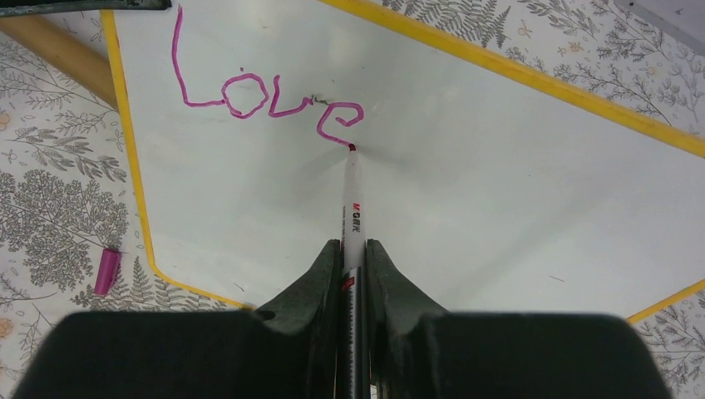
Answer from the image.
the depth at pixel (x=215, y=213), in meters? Pixel (x=215, y=213) sits about 0.246 meters away.
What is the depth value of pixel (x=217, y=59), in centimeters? Around 17.1 centimeters.
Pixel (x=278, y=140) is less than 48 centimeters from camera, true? yes
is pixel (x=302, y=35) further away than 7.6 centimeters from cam yes
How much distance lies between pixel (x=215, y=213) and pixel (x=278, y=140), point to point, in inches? It comes to 3.3 inches.
